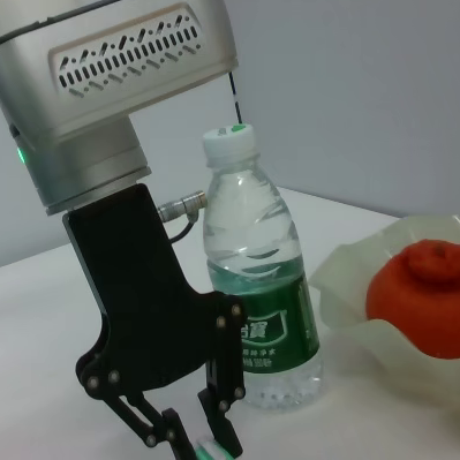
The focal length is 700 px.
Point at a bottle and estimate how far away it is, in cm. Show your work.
Pixel: (255, 276)
Edge pixels: (228, 127), (283, 409)
Size in the image = sqrt((283 - 228)^2 + (409 - 127)^2) = 287 px
Actual size ≈ 18.2 cm
Distance = focal length * actual size / size in the image = 700 * 18.2 / 287 = 44.4 cm
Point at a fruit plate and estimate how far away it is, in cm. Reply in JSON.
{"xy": [353, 276], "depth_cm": 51.2}
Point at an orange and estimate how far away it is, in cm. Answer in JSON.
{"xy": [434, 293], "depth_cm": 44.6}
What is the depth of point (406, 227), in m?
0.542
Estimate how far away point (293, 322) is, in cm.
42.9
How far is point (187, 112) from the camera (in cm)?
94.1
